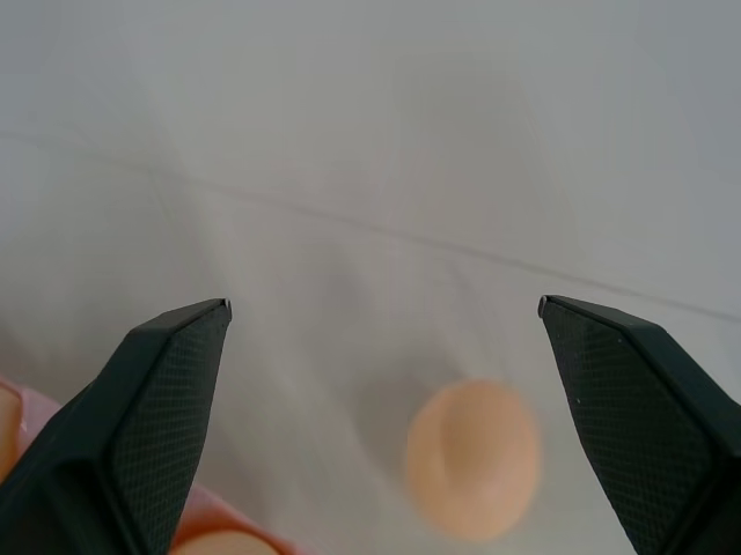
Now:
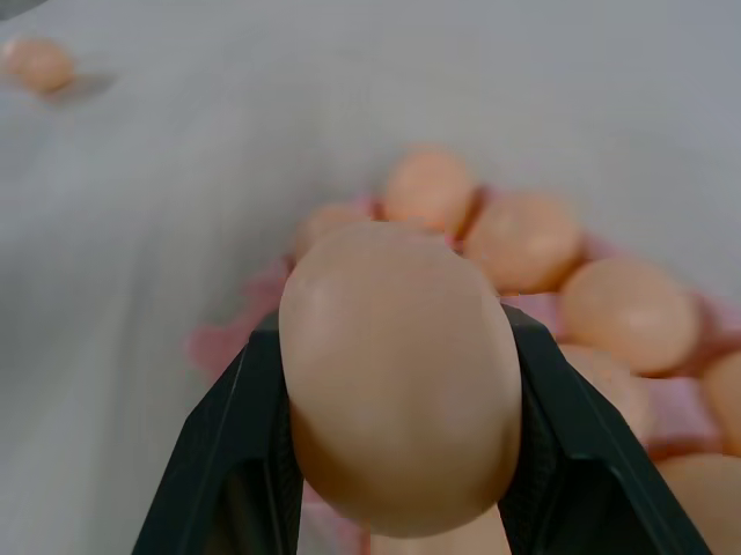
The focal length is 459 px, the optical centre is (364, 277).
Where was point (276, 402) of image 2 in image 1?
on the gripper
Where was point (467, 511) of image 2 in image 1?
on the gripper
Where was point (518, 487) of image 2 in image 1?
on the gripper
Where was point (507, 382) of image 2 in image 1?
moved
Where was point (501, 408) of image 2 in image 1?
moved
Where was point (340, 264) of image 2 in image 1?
moved
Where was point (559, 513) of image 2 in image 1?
on the gripper
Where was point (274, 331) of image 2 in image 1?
on the gripper
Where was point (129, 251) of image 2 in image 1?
out of view
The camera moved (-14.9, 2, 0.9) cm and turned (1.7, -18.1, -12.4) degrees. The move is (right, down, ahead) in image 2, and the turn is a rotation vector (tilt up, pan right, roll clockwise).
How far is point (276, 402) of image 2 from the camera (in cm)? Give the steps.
Match in image 1: it moves with the camera, so can't triangulate
Depth ≈ 6.2 cm
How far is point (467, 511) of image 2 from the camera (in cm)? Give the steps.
Match in image 1: it moves with the camera, so can't triangulate
Depth ≈ 6.4 cm
